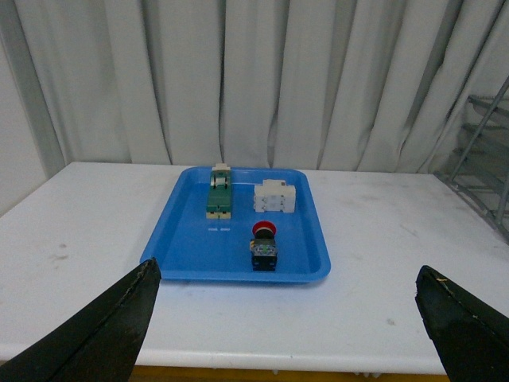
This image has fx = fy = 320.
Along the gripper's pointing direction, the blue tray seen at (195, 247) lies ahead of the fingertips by 32.2 centimeters.
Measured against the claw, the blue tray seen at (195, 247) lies left.
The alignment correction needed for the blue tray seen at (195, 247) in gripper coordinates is 10.3 centimeters to the left and 25.6 centimeters down.
